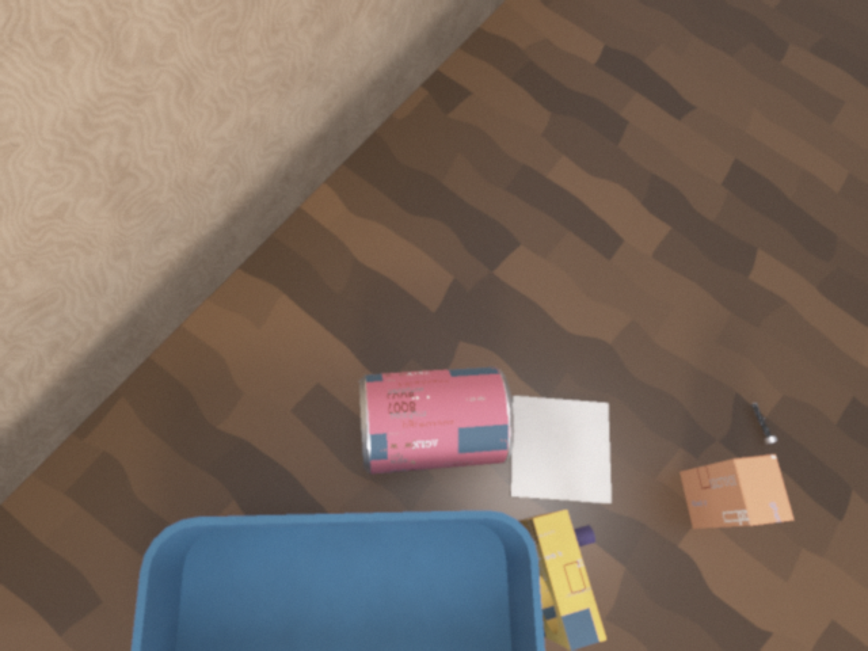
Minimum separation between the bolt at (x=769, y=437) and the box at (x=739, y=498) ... 5.0 centimetres
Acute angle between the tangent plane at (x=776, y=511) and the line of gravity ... 90°
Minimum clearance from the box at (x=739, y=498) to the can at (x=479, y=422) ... 15.2 centimetres
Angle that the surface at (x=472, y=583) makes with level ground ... 0°
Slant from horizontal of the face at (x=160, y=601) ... 90°
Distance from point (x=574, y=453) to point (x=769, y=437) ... 17.1 centimetres
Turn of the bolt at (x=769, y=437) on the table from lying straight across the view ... 73°
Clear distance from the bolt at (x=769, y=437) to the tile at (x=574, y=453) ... 12.8 centimetres
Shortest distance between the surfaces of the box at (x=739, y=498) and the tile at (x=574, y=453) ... 6.1 centimetres
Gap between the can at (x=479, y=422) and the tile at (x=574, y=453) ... 1.2 centimetres
